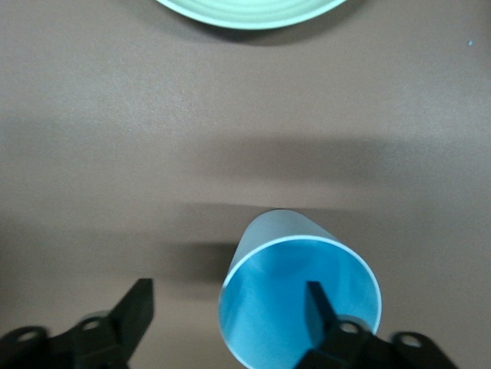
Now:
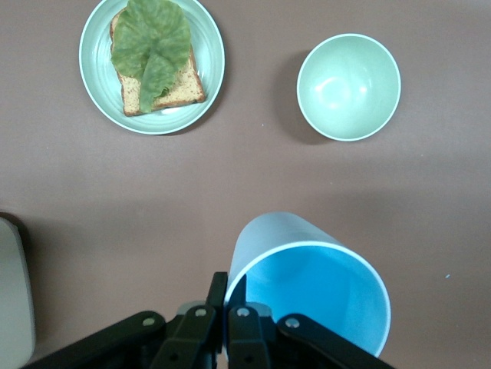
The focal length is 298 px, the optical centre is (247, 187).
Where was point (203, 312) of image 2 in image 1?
on the gripper
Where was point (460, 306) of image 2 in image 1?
out of view
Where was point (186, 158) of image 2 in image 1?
[287, 103]
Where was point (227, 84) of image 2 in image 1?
out of view
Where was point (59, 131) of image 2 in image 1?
out of view
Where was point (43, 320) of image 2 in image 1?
out of view
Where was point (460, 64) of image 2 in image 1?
out of view
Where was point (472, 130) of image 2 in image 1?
out of view
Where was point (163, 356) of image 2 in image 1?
on the gripper
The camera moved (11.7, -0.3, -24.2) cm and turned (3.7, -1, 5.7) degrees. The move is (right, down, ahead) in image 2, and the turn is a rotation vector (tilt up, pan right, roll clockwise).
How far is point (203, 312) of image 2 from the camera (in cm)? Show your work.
Same point in image 1: it moves with the camera, so can't triangulate
Estimated depth ≈ 11.7 cm
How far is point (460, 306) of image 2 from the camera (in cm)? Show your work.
Same point in image 1: out of view, so can't triangulate
Estimated depth ≈ 47.6 cm
